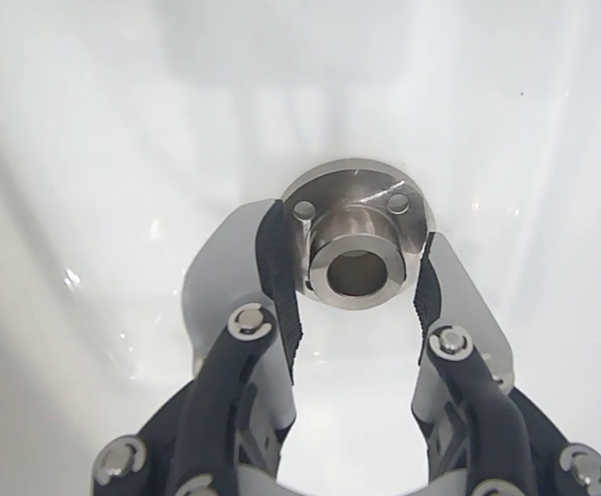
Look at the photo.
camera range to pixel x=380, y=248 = 122 mm
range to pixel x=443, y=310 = 94 mm
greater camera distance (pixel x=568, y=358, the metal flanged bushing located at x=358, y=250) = Pixel x=568, y=358
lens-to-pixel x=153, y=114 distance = 121 mm
